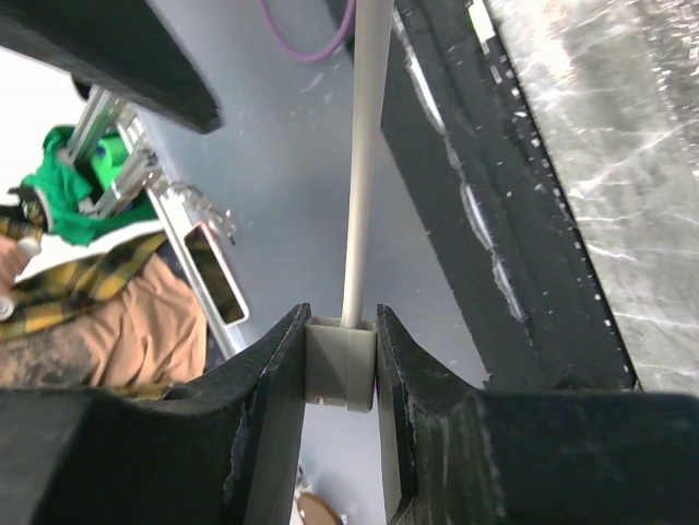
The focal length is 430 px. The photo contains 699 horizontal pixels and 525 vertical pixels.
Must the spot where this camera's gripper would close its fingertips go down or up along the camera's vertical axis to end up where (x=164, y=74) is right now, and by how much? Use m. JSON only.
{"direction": "up", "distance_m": 0.069}

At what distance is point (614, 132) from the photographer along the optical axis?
27.4 centimetres

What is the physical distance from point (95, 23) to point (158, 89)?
1.9 cm

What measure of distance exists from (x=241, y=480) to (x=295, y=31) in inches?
16.63

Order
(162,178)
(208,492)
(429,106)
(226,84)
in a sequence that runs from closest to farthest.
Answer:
(208,492) < (429,106) < (226,84) < (162,178)

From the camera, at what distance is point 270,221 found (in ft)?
1.704

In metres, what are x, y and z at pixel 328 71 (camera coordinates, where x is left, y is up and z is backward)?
(0.027, 0.173, -0.395)

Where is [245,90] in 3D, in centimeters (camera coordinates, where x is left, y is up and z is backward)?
(12.4, 18.7, -47.2)

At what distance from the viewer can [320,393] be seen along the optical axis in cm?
12.9

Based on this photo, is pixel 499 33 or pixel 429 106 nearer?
pixel 499 33

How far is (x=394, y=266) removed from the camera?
1.378 feet

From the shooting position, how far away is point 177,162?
0.606m

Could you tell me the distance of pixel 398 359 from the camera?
0.093m

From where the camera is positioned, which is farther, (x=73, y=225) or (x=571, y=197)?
(x=73, y=225)

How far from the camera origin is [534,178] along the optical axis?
313 mm

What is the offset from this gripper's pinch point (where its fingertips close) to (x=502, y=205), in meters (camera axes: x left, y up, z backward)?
(-0.118, 0.061, -0.184)

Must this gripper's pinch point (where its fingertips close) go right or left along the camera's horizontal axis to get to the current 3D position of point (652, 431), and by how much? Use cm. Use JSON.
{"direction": "right", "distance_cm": 2.7}

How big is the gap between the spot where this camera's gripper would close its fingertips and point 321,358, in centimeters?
2.5

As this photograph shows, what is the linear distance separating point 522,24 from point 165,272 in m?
0.877

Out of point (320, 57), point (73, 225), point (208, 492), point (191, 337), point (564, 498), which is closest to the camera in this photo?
point (564, 498)

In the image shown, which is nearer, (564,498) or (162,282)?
(564,498)

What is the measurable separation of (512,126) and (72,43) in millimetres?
283

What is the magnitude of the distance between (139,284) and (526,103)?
92.6cm

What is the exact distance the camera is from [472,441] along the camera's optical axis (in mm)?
33

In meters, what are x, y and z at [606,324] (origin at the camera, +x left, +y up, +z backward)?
(-0.183, -0.047, -0.314)

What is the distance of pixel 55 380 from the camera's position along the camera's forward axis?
943 millimetres

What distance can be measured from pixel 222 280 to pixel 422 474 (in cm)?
60.6
